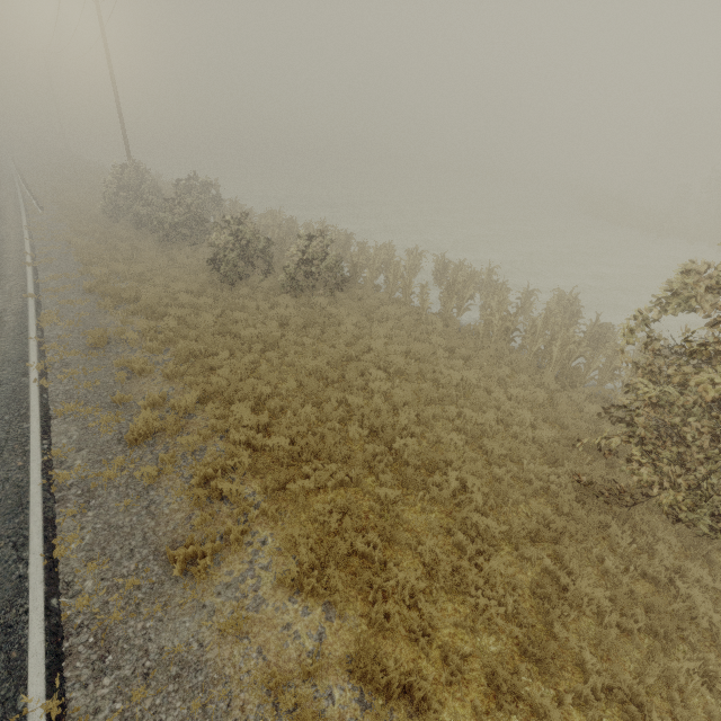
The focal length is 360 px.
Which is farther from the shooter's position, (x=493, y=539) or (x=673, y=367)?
(x=493, y=539)

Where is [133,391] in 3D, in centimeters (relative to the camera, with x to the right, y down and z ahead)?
(-618, 84, 982)

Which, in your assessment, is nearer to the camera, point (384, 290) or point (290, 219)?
point (384, 290)

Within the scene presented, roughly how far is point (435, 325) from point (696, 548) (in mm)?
8961

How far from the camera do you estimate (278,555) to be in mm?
6371

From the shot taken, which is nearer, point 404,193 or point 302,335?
point 302,335

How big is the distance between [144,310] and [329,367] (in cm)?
764

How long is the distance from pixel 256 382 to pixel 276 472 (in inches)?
138

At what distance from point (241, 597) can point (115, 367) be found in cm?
809

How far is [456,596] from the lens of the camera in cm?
616

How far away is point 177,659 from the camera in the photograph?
5.05 m

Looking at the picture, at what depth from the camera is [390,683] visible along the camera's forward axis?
4.91 m

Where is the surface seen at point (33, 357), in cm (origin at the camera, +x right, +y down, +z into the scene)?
(-958, -8, 1055)

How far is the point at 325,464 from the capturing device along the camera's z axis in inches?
314

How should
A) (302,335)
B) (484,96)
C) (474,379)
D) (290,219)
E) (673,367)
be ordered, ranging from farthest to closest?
(484,96)
(290,219)
(302,335)
(474,379)
(673,367)

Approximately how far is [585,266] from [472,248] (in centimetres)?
749

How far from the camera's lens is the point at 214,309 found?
46.9 feet

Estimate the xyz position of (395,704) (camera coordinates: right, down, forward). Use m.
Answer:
(0.47, 4.60, 4.82)

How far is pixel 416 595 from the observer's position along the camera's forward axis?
593cm

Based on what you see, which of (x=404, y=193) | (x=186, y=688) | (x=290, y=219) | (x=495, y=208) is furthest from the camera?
(x=404, y=193)

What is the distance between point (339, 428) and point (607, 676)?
630 centimetres

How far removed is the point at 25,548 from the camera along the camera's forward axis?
603cm
